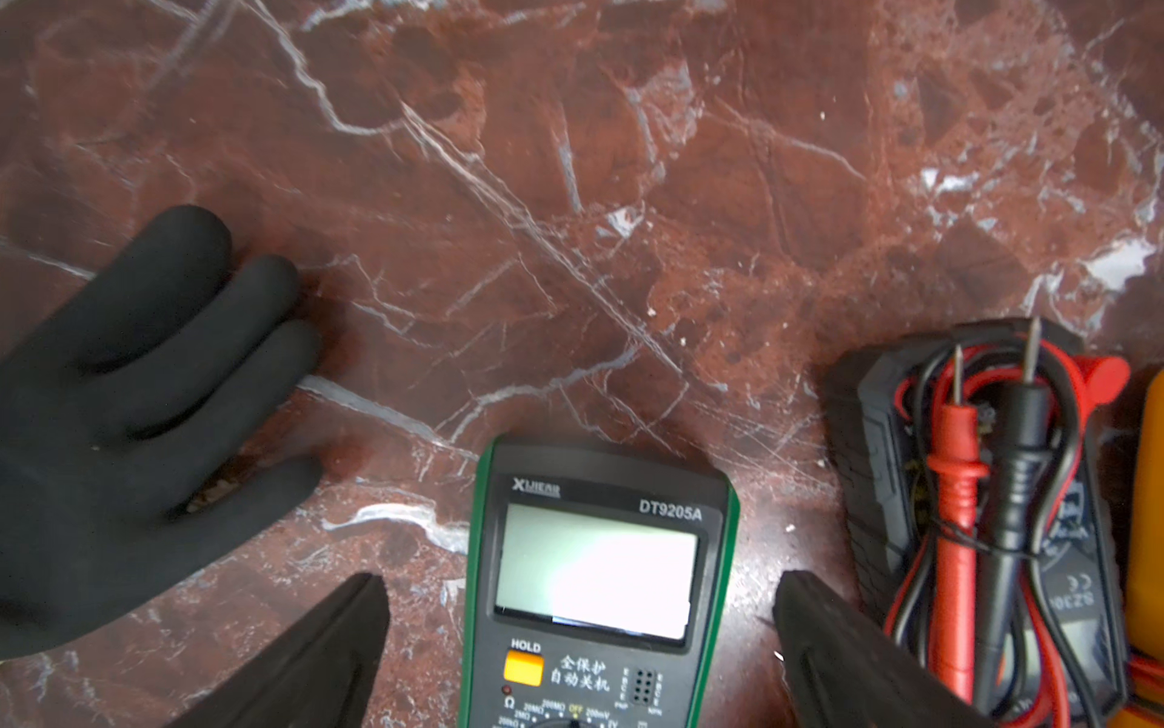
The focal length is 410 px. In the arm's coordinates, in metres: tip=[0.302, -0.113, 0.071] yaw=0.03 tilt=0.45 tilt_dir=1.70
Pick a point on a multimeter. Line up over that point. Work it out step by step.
Multimeter: at (604, 529)
Where the gripper would land: (584, 527)
Error right in the picture ~ 0.006 m
Error up in the picture ~ 0.000 m
Picture right, in the arm's axes = (cos(yaw), sin(yaw)) = (cos(0.03), sin(0.03)) = (1.000, 0.030)
Picture up, in the arm's axes = (-sin(yaw), cos(yaw)) = (-0.030, 1.000)
Move = error right * picture right + error up * picture up = 0.006 * (1.000, 0.030) + 0.000 * (-0.030, 1.000) = (0.006, 0.000) m
Goal = tip + move = (0.302, -0.113) + (0.006, 0.000) = (0.308, -0.113) m
Length of the move = sqrt(0.006**2 + 0.000**2) = 0.006 m
Lined up already (within 0.02 m)? 0.006 < 0.02, so yes
